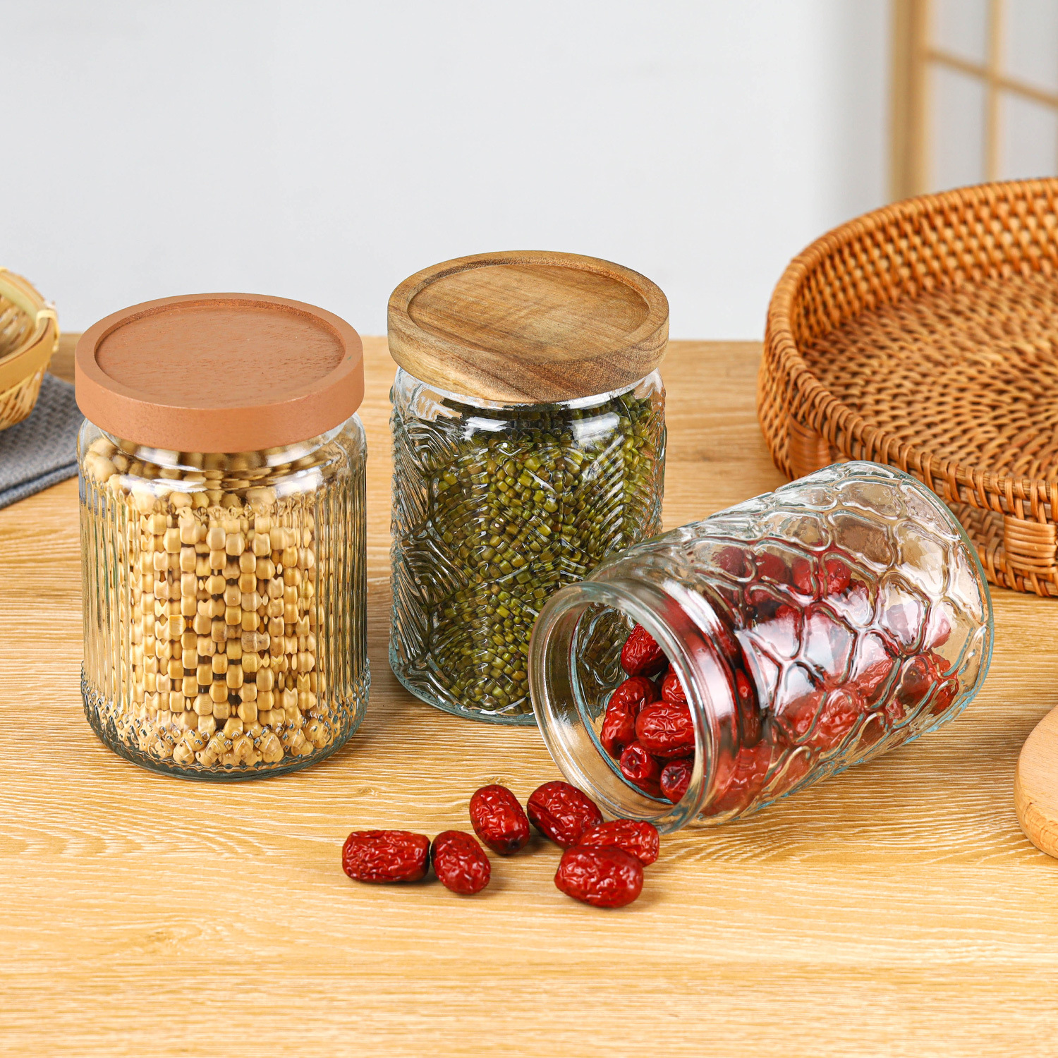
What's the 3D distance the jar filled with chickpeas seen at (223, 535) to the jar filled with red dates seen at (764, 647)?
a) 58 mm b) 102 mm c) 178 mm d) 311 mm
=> c) 178 mm
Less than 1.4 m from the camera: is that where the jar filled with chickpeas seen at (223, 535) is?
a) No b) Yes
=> b) Yes
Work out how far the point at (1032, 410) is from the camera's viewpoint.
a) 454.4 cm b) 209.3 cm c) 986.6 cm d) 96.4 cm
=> d) 96.4 cm
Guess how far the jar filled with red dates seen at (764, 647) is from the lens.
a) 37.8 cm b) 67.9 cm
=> b) 67.9 cm
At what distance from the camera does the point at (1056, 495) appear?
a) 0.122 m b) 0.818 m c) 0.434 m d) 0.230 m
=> b) 0.818 m
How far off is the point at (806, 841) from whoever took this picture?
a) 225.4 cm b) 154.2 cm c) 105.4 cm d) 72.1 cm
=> d) 72.1 cm
